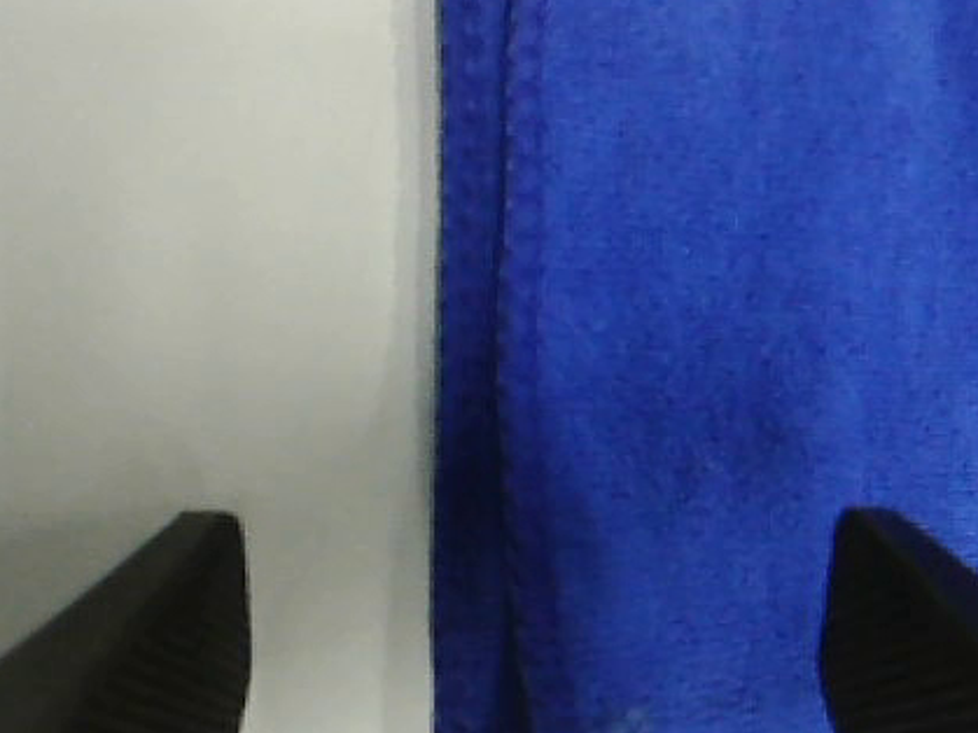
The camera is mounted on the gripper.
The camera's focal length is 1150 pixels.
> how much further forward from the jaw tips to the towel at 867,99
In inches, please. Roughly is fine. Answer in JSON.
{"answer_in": 2}
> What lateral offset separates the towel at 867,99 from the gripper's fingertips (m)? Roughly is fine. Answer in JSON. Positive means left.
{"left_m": -0.04}
